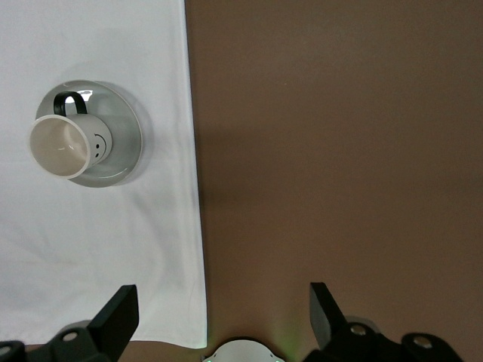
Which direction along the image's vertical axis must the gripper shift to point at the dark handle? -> Shift up.
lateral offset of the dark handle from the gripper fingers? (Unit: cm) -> That's 25.8 cm left.
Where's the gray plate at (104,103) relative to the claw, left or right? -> For the gray plate, it's left.
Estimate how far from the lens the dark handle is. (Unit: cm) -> The depth is 42.7 cm.
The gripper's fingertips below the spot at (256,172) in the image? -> Yes.
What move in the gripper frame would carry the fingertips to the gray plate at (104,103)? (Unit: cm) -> The gripper should go 22.0 cm left, 15.3 cm up and 34.8 cm forward.
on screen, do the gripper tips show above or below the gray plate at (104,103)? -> The gripper tips appear below the gray plate at (104,103) in the image.
